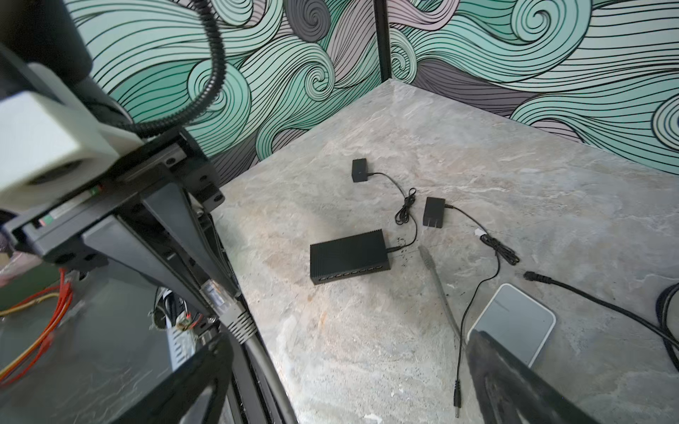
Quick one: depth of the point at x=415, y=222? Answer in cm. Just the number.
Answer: 46.2
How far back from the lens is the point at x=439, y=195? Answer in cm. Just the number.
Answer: 49.6
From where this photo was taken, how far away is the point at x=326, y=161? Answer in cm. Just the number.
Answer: 64.2
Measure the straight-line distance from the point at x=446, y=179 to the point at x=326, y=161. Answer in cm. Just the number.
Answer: 30.4
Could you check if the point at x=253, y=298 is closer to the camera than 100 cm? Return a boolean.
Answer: True
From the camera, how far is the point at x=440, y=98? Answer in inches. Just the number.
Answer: 27.7
